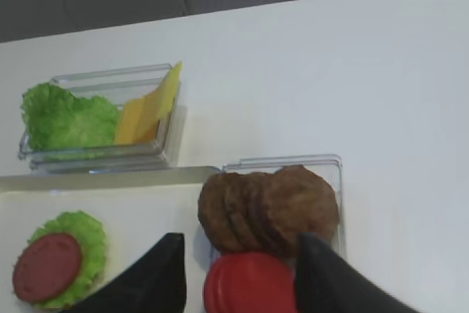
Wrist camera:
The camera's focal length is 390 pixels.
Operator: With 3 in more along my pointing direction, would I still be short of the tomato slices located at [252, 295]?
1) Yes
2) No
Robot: 1
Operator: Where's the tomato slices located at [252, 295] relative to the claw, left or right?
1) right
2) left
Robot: 1
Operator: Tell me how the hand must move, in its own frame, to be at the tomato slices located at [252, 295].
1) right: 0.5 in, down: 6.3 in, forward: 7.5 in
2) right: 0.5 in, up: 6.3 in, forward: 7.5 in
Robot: 1
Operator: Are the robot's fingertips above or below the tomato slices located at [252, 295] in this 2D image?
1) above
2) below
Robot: 1
